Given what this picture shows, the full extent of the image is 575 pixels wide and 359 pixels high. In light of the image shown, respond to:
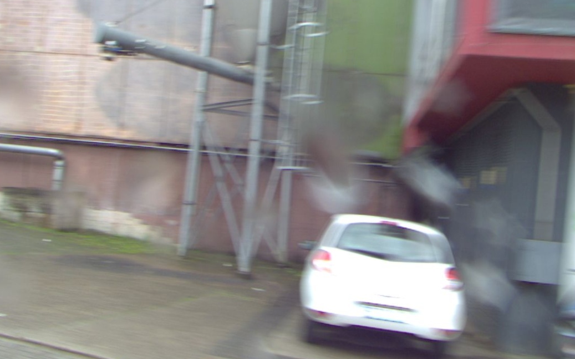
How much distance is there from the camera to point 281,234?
47.9 feet

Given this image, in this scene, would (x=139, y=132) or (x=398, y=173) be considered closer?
(x=398, y=173)

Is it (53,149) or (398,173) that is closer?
(398,173)

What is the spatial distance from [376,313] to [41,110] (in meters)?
13.5

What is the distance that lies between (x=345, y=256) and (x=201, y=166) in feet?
31.7

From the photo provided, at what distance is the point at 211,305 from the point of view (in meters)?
8.22

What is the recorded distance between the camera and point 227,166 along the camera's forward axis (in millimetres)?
12174

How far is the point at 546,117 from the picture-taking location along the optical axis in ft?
22.7

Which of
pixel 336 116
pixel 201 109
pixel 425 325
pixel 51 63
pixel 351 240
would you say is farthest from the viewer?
pixel 51 63

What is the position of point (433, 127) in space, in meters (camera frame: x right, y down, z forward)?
(2.78, -0.94, 10.49)

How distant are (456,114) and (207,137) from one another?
20.1 ft

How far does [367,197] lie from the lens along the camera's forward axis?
14.4 m

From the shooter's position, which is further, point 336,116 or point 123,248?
point 336,116

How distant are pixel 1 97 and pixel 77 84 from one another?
2.38 metres

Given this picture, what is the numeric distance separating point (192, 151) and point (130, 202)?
10.4 ft

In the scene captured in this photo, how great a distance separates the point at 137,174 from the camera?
1519cm

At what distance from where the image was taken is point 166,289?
29.7 feet

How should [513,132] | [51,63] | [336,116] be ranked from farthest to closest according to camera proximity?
[51,63], [336,116], [513,132]

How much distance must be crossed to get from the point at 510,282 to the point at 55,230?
11.5 meters

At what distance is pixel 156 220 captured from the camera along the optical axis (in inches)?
594

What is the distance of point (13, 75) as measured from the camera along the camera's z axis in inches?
634

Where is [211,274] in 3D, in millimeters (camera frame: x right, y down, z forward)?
(-1681, 2026, 11978)

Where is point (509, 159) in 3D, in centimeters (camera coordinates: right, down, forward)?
(298, -24, 740)
